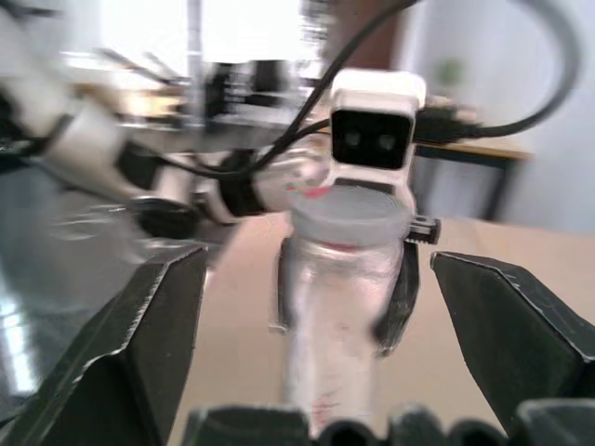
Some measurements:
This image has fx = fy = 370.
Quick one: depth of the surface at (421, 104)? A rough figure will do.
17cm.
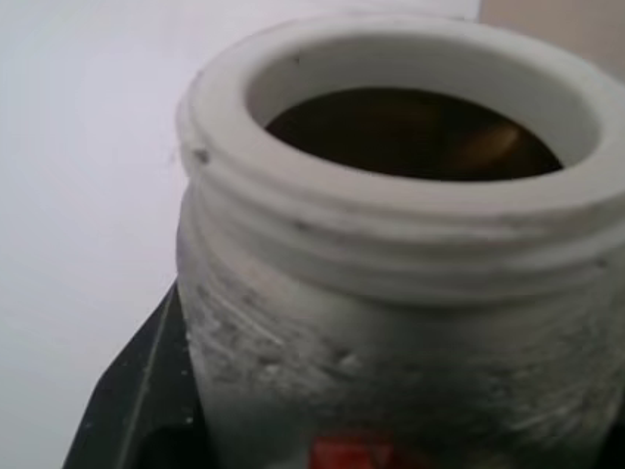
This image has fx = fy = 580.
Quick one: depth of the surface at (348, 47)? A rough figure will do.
6cm.
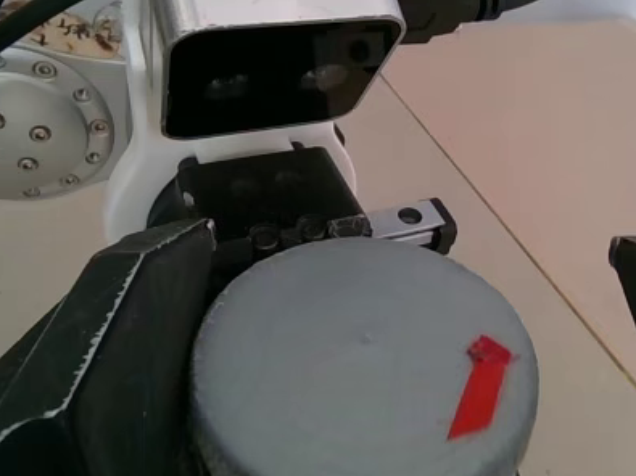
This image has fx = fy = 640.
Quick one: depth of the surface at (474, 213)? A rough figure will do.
45cm.
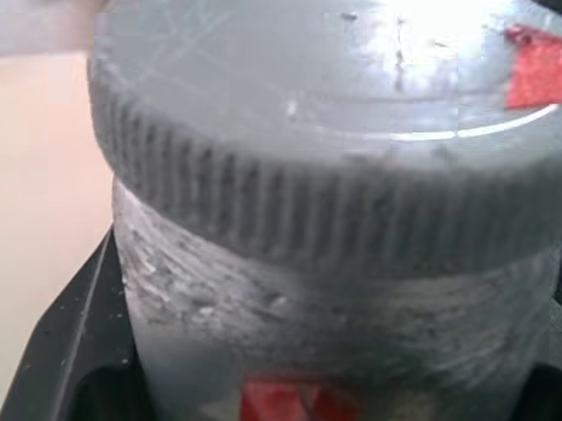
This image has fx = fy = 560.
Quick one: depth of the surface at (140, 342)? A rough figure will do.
6cm.
